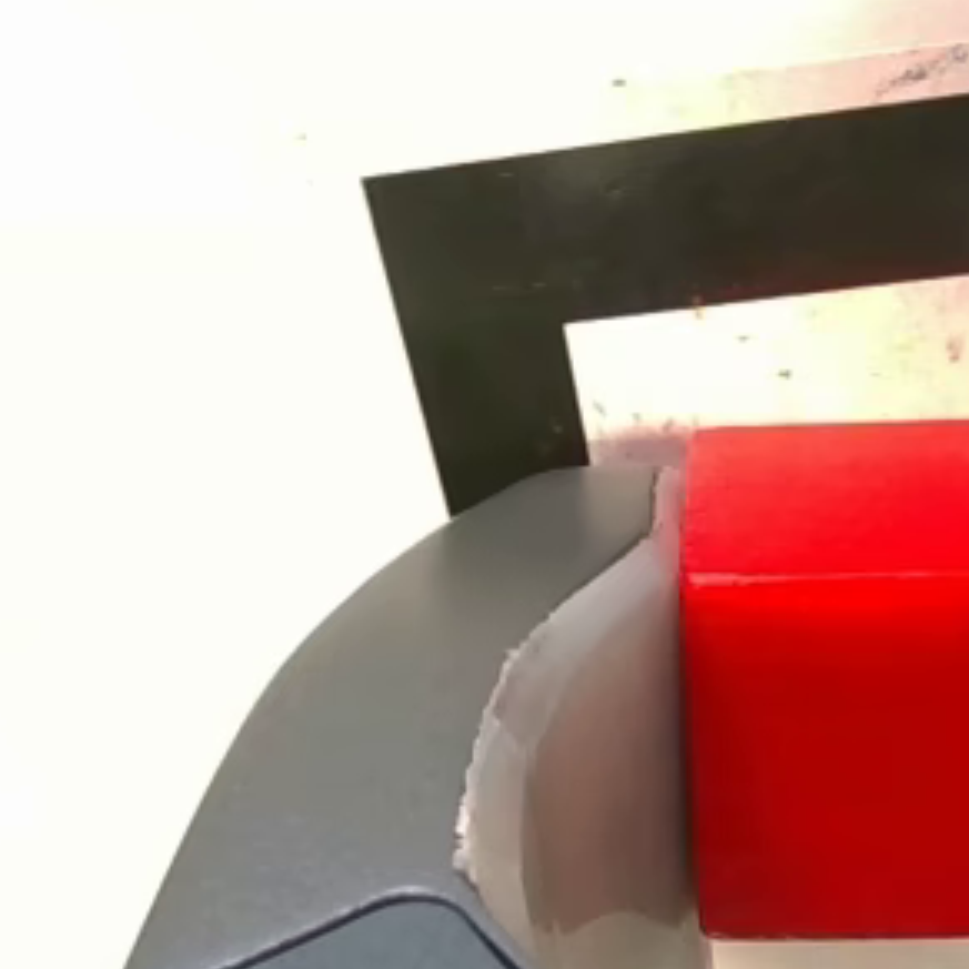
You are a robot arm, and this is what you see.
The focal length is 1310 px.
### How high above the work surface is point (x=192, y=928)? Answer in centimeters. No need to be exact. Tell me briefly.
It's 8 cm up.

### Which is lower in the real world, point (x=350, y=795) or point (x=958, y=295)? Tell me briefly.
It's point (x=958, y=295).

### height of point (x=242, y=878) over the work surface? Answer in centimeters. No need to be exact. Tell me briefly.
It's 8 cm up.

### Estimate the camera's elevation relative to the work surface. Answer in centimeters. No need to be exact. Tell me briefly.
The camera is at 14 cm.

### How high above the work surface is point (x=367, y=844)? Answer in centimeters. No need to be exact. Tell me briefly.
It's 8 cm up.

